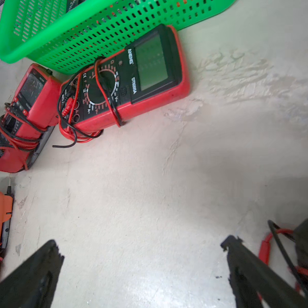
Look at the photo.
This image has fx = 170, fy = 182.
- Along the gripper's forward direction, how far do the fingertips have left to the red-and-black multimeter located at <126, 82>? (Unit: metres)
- 0.164m
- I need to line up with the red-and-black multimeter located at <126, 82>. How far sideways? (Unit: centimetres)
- left 2.2cm
